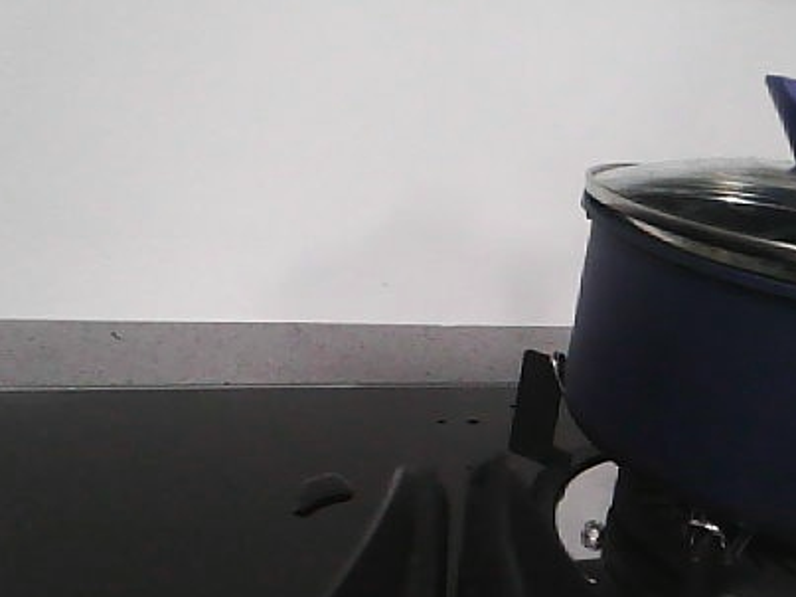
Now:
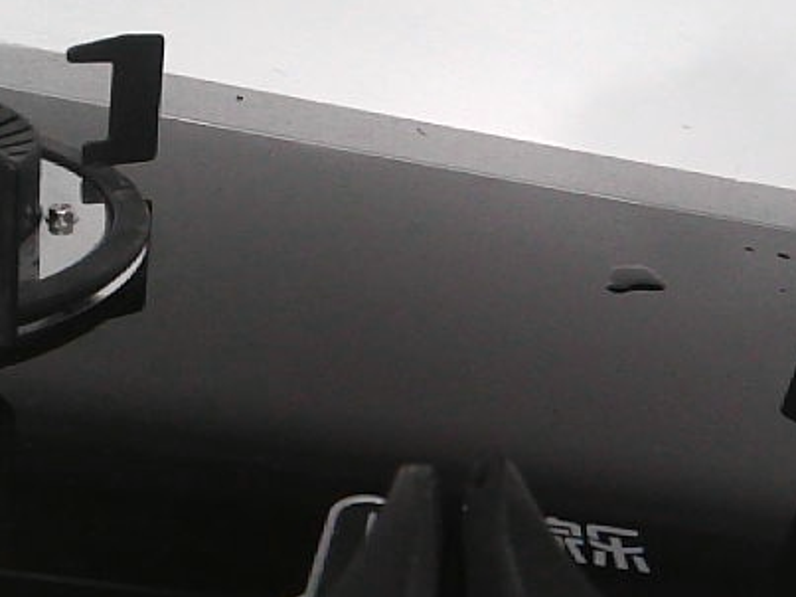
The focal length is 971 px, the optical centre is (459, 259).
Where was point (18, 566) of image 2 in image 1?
out of view
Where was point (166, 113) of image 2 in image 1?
out of view
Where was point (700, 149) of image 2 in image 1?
[402, 303]
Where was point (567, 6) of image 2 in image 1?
[249, 192]
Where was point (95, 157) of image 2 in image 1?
out of view
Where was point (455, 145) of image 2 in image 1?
[152, 345]
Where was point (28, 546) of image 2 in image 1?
out of view
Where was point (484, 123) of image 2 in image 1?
[185, 312]
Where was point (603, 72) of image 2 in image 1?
[296, 247]
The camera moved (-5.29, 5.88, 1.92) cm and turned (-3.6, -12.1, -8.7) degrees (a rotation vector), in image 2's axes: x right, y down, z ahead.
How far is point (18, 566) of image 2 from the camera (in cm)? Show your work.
In image 1: out of view, so can't triangulate
Depth by eye ~ 20.5 cm
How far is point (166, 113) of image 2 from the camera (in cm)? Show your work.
In image 1: out of view, so can't triangulate
Depth by eye ~ 48.9 cm
